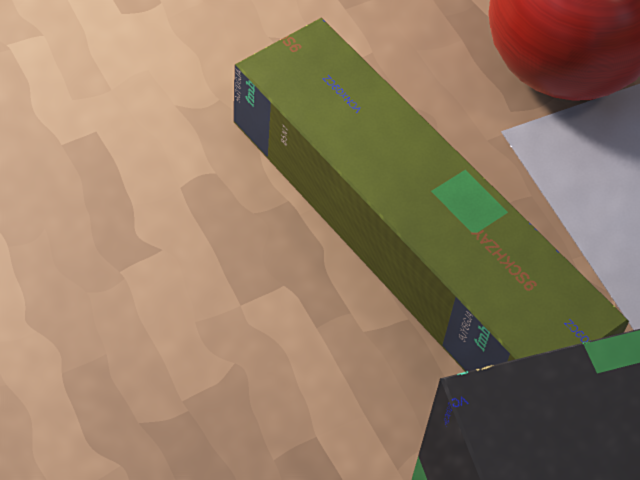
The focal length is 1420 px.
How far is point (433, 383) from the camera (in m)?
0.53
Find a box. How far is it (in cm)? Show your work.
Location: (413, 205)
Opposite edges: (365, 263), (466, 160)
Size in pixels = √((466 - 365)² + (263 - 160)²) = 144 px
True size ≈ 5.6 cm
Distance from the camera = focal length · true size / size in pixels = 1420 · 5.6 / 144 = 55.2 cm
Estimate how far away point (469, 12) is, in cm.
63.9
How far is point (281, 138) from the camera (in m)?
0.56
